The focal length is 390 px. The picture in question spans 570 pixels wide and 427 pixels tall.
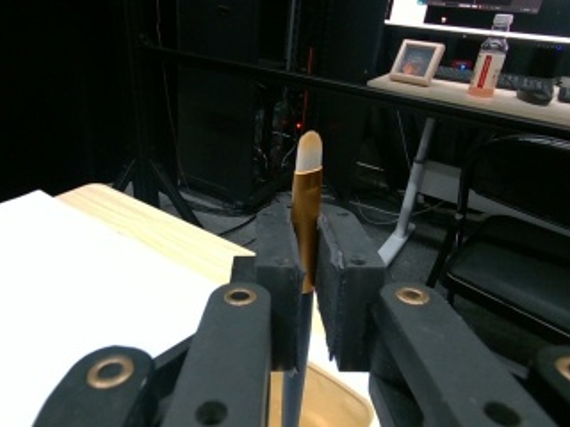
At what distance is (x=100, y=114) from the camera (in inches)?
61.33

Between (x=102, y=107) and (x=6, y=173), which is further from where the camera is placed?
(x=102, y=107)

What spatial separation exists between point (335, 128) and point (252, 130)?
0.53m

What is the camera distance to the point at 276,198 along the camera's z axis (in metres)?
1.96

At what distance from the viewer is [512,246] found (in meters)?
0.99

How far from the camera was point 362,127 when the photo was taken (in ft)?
5.94

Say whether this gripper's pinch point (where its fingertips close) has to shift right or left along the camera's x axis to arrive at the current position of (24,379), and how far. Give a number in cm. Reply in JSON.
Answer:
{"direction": "left", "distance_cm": 23.4}

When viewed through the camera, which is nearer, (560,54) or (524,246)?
(524,246)

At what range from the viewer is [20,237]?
0.50m

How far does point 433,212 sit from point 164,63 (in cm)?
140.5

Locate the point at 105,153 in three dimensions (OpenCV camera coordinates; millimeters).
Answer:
(-776, -259, 1640)

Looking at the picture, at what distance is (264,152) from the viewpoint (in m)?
1.91

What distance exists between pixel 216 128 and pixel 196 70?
248 millimetres

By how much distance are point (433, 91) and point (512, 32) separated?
377 mm

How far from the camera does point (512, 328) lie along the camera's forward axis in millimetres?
1285

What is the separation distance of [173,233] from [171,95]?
3.674 ft

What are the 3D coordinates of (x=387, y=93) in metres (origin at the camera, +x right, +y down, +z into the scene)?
(0.254, -0.300, 0.975)

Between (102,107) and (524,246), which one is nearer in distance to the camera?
(524,246)

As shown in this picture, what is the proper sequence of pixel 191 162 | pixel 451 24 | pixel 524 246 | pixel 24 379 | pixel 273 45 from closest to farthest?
pixel 24 379
pixel 524 246
pixel 451 24
pixel 191 162
pixel 273 45

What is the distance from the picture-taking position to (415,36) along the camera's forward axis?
54.27 inches

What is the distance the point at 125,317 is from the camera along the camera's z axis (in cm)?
40.3

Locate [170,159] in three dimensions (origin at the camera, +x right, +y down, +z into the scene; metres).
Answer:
(-0.500, -0.237, 1.661)

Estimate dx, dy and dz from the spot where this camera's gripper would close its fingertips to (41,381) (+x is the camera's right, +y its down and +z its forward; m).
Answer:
(-0.218, 0.142, 0.217)

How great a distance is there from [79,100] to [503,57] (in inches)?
57.31

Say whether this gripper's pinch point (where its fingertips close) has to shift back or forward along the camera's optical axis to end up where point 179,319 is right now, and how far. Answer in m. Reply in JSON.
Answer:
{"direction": "forward", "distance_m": 0.296}

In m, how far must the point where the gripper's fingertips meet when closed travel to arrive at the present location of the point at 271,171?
1.89

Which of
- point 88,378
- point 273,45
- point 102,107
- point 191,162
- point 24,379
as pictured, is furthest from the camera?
point 273,45
